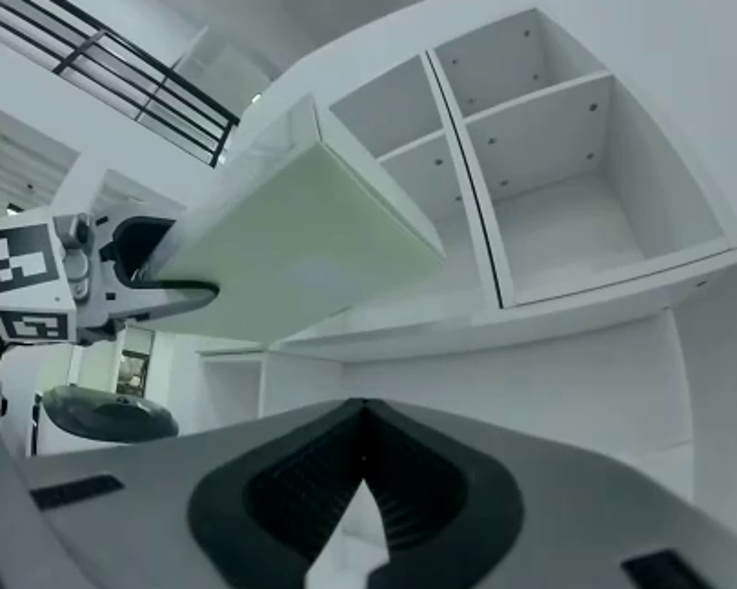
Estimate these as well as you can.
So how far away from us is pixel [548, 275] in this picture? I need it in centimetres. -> Its depth is about 47.1 cm.
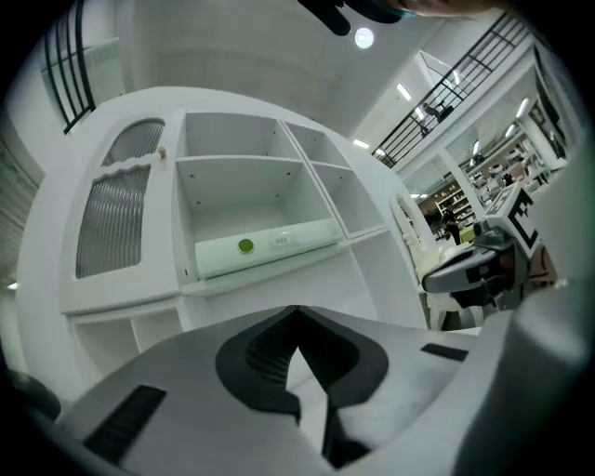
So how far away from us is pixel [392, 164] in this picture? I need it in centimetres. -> Its depth is about 363.5 cm.
